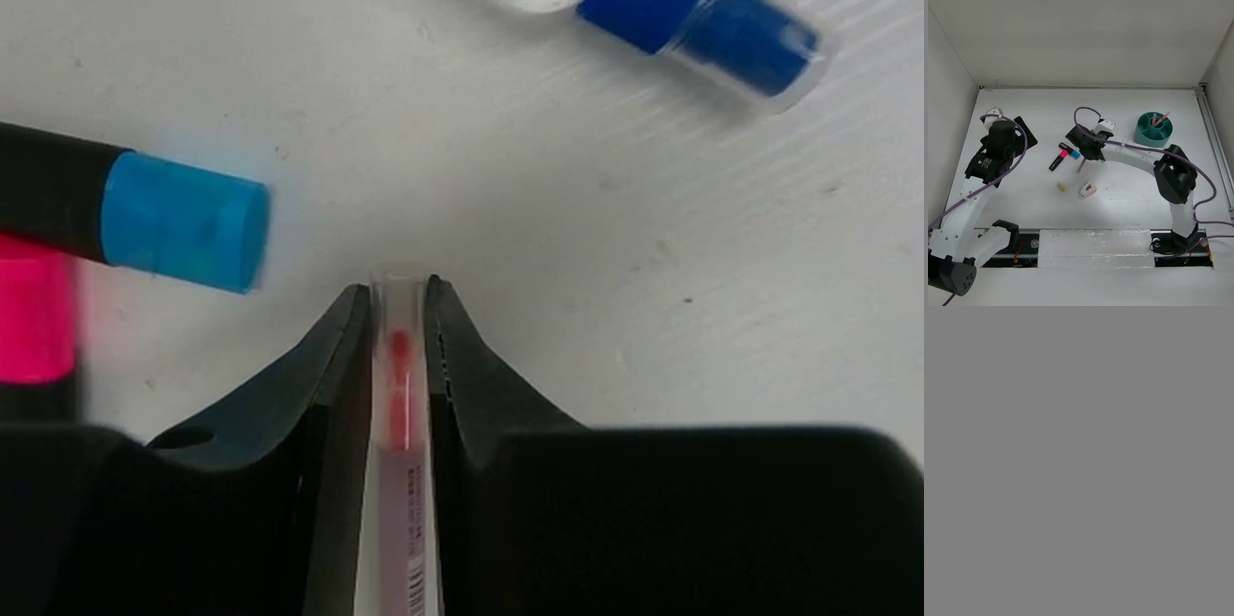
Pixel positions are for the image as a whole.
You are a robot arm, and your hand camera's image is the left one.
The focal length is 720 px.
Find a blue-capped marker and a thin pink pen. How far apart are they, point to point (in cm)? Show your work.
Blue-capped marker: at (69, 198), depth ≈ 15.3 cm
Thin pink pen: at (395, 466), depth ≈ 16.4 cm
Offset across the image ≈ 9.2 cm
Depth offset = 16.4 - 15.3 = 1.1 cm
Distance = √(offset across the image² + depth offset²) = √(9.2² + 1.1²) = 9.3 cm
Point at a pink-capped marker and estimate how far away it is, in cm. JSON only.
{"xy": [16, 320], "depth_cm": 16.5}
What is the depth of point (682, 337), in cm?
15.7
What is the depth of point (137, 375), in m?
0.18
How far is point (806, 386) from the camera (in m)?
0.15
